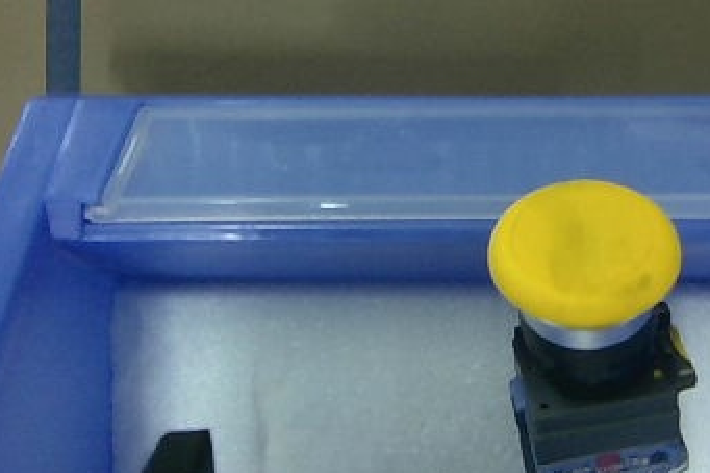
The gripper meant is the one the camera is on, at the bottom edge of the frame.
How far does the TCP still need to travel forward to reach the level of the yellow button in cm? Round it.
Answer: roughly 4 cm
does the tool need to go right to center on the yellow button
Answer: yes
